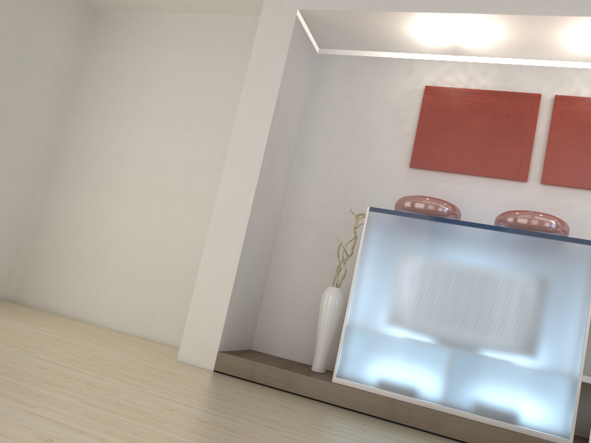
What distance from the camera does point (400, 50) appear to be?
514 centimetres

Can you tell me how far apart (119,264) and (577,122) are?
461cm

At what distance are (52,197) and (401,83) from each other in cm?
409

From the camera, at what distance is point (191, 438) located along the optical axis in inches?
97.0

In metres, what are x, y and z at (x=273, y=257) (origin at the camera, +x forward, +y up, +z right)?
(5.17, -0.34, -0.22)

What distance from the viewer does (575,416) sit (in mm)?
3548

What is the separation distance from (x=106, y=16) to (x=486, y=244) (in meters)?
5.18

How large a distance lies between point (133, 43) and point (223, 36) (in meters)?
1.16

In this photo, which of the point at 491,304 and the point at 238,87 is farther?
the point at 238,87

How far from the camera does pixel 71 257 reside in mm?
5924

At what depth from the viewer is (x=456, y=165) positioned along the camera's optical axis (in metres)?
4.77

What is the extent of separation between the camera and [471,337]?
3845 millimetres

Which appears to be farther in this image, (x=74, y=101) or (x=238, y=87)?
(x=74, y=101)

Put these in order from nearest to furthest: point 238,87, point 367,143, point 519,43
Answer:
point 519,43, point 367,143, point 238,87

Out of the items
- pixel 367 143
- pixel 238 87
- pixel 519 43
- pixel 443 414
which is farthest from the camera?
pixel 238 87

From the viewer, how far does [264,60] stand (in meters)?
4.81

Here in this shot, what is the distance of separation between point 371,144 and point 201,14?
2560mm

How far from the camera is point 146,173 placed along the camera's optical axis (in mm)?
5836

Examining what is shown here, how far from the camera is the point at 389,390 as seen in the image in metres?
3.95

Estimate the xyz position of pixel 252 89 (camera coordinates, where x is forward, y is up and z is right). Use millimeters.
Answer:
(4788, 1174, -382)

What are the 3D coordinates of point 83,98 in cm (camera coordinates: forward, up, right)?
(633, 144, -250)

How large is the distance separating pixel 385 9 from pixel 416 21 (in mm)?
293

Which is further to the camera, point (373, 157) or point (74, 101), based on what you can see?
point (74, 101)
